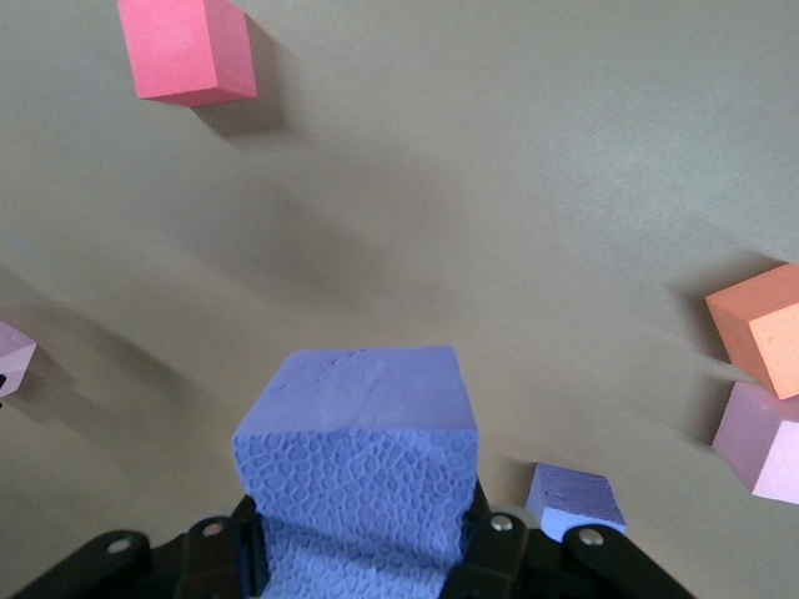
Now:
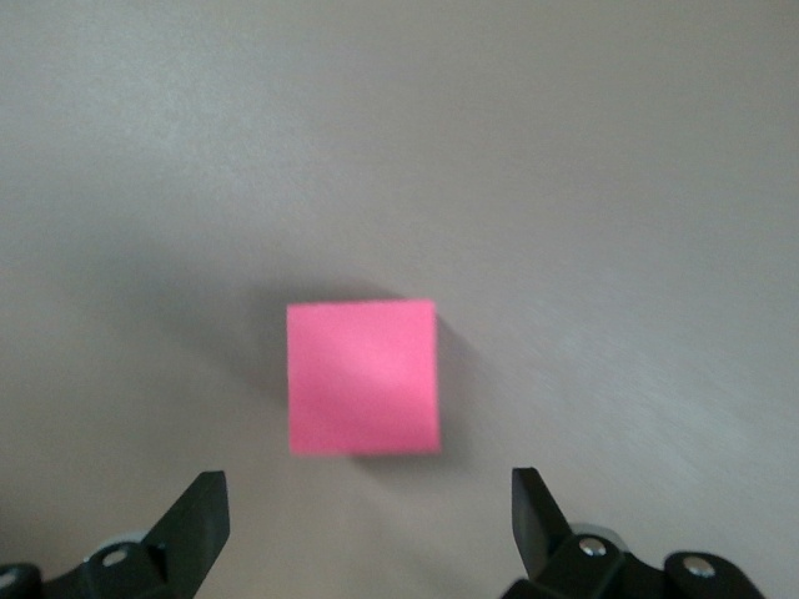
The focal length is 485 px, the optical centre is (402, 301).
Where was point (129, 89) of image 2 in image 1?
out of view
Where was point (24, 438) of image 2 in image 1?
[22, 135]
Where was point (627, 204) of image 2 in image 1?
out of view
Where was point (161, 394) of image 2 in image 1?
[92, 97]
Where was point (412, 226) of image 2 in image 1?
out of view
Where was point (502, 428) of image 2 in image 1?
[304, 97]
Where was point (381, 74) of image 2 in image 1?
out of view
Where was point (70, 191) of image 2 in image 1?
out of view
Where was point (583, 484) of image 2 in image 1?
[360, 132]
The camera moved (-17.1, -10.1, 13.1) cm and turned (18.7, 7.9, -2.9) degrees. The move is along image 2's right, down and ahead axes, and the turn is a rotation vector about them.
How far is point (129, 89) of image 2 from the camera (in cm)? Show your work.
Match in image 1: out of view, so can't triangulate
Estimated depth ≈ 26.5 cm
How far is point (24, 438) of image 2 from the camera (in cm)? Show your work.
Match in image 1: (22, 135)
Lens distortion: small
Corrected for the turn = (22, 135) rotated by (-18.7, -7.9, 2.9) degrees = (-62, 268)
Parallax in y = 268 - 438 = -170 px
Pixels from centre = 268 - 301 = -33 px
Depth = (focal length * move down - pixels from centre * move ahead) / parallax = (485 * (-10.1) - (-33) * 13.1) / (-170) = (-4898.5 - (-432.3)) / (-170) = -4466.2 / (-170) = 26.3 cm
